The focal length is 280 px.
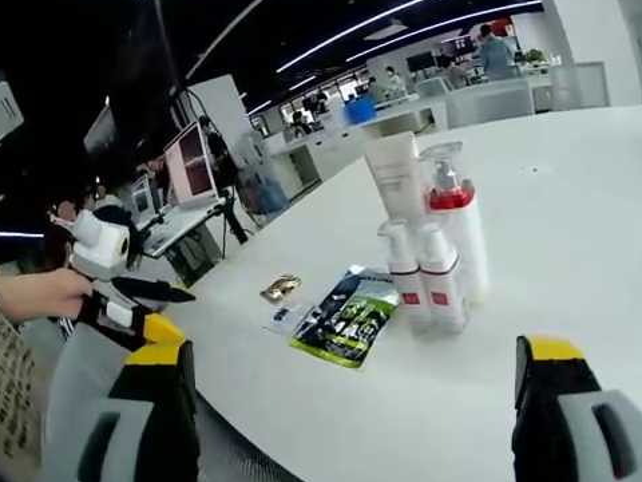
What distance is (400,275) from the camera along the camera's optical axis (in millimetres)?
235

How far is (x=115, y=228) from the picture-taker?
28.2 cm

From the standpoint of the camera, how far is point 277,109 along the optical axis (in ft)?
16.71

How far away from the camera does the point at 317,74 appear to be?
4.81 meters

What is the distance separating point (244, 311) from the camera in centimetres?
45.5

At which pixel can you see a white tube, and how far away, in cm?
[396, 176], 24.2 cm

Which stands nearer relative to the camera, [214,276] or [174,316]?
[174,316]

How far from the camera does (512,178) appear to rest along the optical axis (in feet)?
1.44

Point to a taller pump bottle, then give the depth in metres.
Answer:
(458,225), 0.217 metres

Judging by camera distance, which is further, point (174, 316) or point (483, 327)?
point (174, 316)

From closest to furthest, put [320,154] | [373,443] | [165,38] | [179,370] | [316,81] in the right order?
1. [179,370]
2. [373,443]
3. [165,38]
4. [320,154]
5. [316,81]

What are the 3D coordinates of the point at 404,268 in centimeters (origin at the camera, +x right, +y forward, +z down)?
(7.0, 22.9, 2.4)

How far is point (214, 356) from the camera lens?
372mm

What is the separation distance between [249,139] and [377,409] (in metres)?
4.27

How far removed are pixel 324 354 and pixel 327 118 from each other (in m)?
3.11

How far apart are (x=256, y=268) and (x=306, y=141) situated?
2843 millimetres

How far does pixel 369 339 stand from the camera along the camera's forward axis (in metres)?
0.29

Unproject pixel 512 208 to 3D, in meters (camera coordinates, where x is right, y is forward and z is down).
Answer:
(0.298, 0.364, -0.047)

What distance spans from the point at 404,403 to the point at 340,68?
19.047ft
